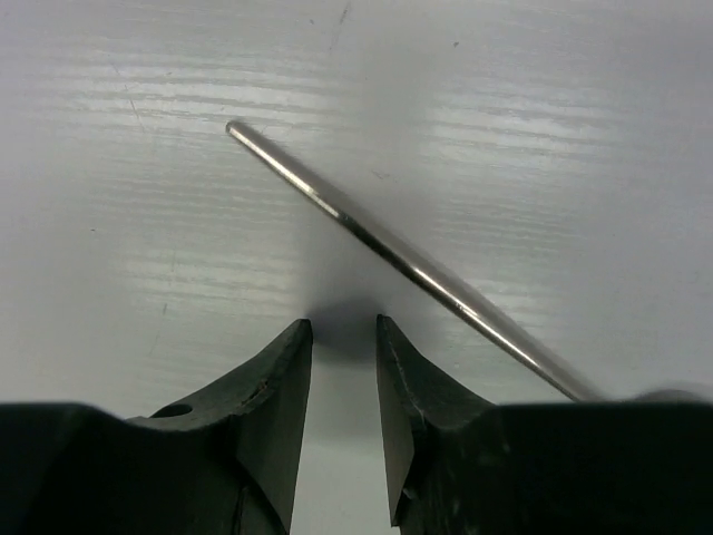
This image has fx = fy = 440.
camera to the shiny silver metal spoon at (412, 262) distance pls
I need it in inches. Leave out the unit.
5.6
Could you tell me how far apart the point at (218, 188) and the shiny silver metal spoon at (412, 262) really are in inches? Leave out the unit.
2.6
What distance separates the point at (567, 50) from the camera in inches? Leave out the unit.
4.7
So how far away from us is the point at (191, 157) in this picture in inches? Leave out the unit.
5.2
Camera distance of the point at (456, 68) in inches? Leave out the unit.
4.8
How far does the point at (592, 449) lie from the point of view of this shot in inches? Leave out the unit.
1.2
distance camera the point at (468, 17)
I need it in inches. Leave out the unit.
4.6
